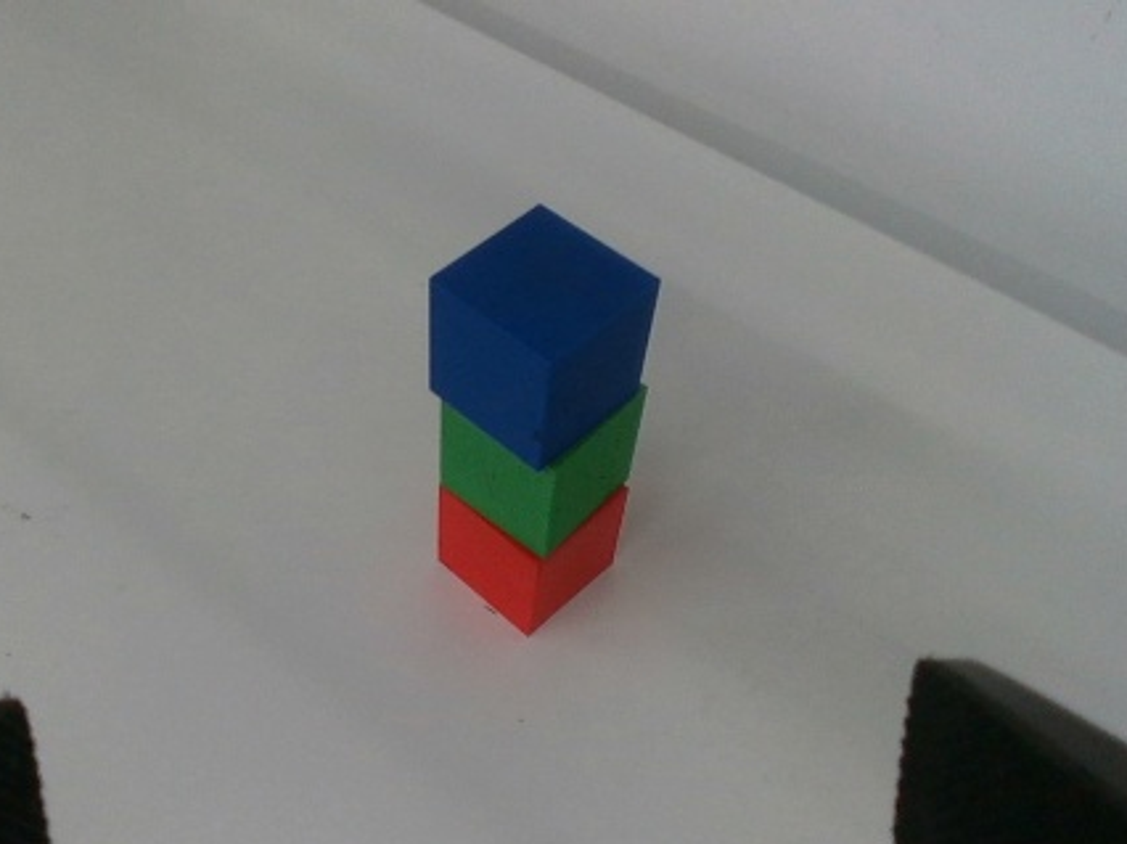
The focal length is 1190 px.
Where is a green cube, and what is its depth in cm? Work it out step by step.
Pixel: (538, 504)
Endpoints: (443, 483), (630, 468)
Size in pixels = sqrt((630 - 443)^2 + (483 - 468)^2) = 188 px
Actual size: about 6.5 cm
Distance from the camera = focal length * actual size / size in pixels = 1190 * 6.5 / 188 = 41.1 cm
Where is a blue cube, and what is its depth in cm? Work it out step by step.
Pixel: (543, 302)
Endpoints: (452, 265), (630, 399)
Size in pixels = sqrt((630 - 452)^2 + (399 - 265)^2) = 223 px
Actual size: about 7.2 cm
Distance from the camera = focal length * actual size / size in pixels = 1190 * 7.2 / 223 = 38.4 cm
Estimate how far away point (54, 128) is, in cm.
61.8
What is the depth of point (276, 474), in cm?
49.1
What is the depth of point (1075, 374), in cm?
53.8
